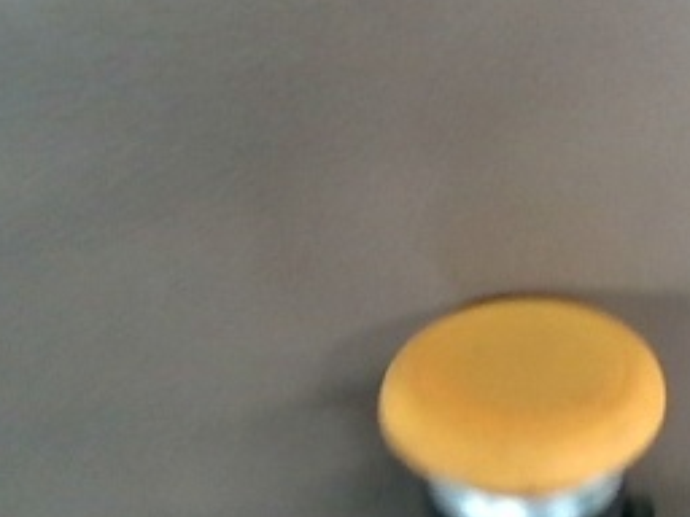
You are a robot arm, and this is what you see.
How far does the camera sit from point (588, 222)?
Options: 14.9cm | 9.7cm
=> 14.9cm
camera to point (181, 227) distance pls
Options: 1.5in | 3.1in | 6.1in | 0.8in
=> 6.1in
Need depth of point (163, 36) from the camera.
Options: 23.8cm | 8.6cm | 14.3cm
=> 14.3cm
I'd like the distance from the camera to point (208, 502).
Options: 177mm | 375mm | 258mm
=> 177mm
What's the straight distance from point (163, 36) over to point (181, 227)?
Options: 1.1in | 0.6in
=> 1.1in
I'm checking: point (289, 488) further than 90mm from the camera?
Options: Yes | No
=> Yes
